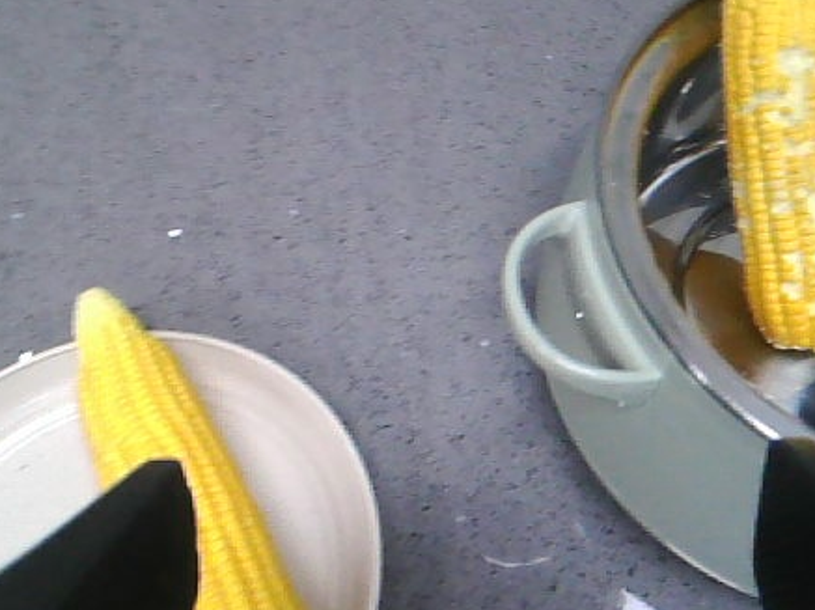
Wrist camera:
Does moving the cob to the image centre require decreasing its x-coordinate?
(A) no
(B) yes
(B) yes

If a wipe transition reveals the image starting from the left edge, is the gripper revealed before or after the cob?
(A) after
(B) before
(B) before

